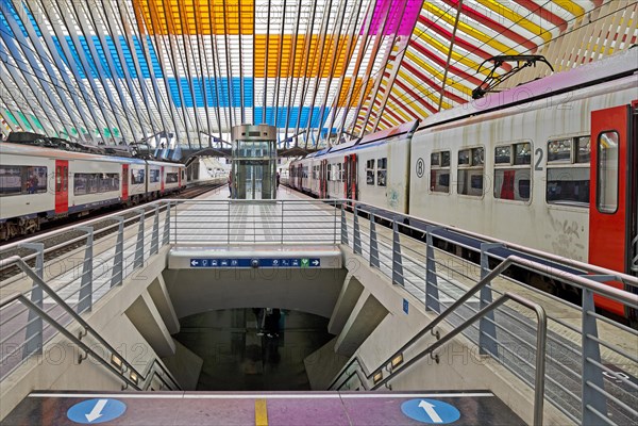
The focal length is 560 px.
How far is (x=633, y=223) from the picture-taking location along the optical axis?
5922 millimetres

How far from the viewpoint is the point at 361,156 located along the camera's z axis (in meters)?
19.3

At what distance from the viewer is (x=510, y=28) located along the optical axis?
2409 centimetres

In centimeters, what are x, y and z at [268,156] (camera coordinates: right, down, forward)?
(-206, -232, 2292)

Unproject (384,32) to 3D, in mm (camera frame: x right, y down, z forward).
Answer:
(3657, -10079, 31438)

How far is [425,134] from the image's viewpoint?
41.5 feet

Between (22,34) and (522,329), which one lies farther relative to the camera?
(22,34)

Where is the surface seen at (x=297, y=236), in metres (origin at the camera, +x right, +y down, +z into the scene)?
(-0.52, 0.57, 13.42)

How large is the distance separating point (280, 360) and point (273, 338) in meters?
0.83

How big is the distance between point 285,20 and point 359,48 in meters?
5.24

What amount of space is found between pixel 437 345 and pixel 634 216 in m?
2.60

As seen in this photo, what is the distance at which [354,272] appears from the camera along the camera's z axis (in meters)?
10.5

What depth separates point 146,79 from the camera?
45.2 meters

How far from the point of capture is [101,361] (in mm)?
5824

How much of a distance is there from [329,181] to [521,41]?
34.3ft

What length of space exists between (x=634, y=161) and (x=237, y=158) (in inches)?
716

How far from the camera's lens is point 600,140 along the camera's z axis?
6.44m

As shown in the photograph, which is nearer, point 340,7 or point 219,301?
point 219,301

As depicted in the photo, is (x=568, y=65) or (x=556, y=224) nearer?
(x=556, y=224)

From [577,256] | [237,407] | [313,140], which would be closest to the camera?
[237,407]

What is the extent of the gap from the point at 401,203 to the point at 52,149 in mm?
10921

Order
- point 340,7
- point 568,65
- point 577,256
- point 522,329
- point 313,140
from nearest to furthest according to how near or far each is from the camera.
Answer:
point 522,329 < point 577,256 < point 568,65 < point 340,7 < point 313,140

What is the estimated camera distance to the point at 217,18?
3519cm
